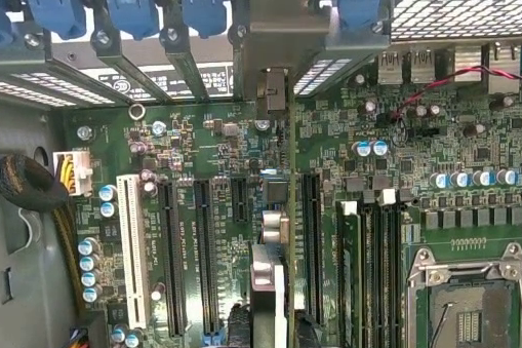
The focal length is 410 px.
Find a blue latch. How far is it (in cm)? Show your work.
Location: (132, 3)
Opposite edges: (110, 13), (155, 4)
Size in pixels = √((155 − 110)² + (13 − 4)²) = 46 px
True size ≈ 1.2 cm
Distance from the camera = focal length × true size ÷ size in pixels = 410 × 1.2 ÷ 46 = 10.7 cm
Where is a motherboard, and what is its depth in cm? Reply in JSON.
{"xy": [414, 152], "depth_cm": 23.4}
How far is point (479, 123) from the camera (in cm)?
23.1
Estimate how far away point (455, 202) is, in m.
0.24
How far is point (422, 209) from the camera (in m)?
0.24
